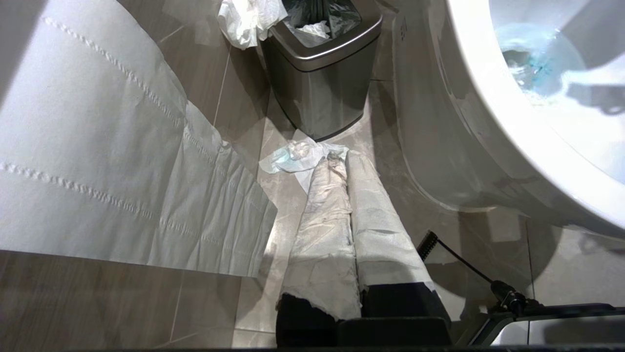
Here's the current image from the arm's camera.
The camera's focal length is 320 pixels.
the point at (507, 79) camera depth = 13in
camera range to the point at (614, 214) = 11in
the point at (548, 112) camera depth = 20in
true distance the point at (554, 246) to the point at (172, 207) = 31in
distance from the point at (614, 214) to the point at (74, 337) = 19in
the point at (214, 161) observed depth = 9in
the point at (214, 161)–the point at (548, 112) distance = 21in
